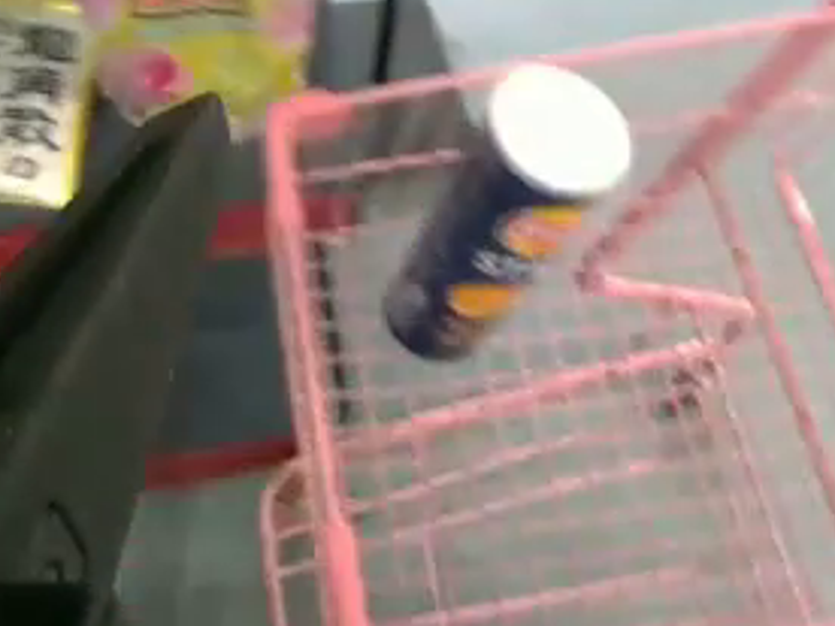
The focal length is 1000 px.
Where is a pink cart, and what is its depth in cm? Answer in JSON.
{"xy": [703, 524], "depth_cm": 113.8}
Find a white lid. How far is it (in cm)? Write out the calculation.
Position in the image: (555, 122)
Edges: (490, 97), (628, 166)
Apparent span = sqrt((628 - 490)^2 + (166 - 97)^2) = 154 px
Physical span ≈ 6.9 cm
Distance = focal length * physical span / apparent span = 1000 * 6.9 / 154 = 44.8 cm
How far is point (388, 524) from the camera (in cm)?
105.1
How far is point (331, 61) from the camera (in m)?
0.865
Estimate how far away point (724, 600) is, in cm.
111.3
